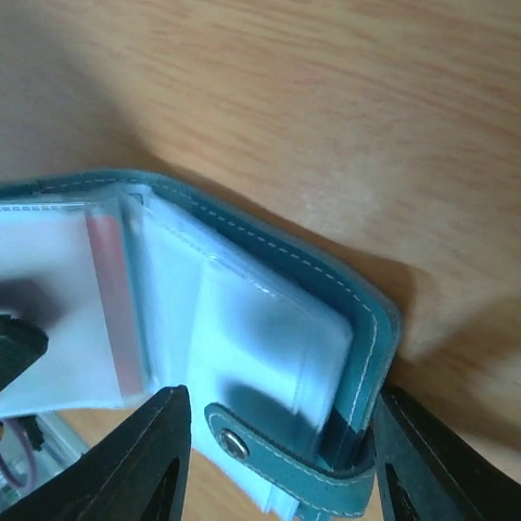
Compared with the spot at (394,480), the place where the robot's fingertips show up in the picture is higher.
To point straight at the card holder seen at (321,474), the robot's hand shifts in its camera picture down.
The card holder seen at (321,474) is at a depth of 10 cm.
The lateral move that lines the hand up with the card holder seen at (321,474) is 1 cm right.
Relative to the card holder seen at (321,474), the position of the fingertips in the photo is higher.
